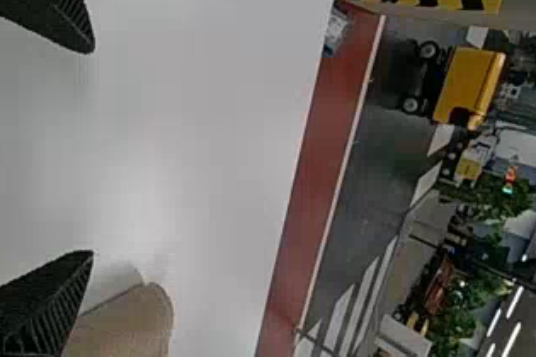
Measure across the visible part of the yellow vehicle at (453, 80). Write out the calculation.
Actual size ≈ 70.3 cm
Edges: (442, 121), (463, 47)
Apparent size = √((463 - 442)² + (121 - 47)²) = 77 px
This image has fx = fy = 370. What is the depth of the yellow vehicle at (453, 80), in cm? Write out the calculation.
Depth = focal length × actual size / apparent size = 370 × 70.3 / 77 = 337.8 cm
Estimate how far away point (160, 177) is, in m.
0.32
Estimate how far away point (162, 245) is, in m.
0.34
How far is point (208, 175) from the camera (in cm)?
36.7
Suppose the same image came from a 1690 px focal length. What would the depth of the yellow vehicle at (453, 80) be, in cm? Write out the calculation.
Depth = focal length × actual size / apparent size = 1690 × 70.3 / 77 = 1542.9 cm
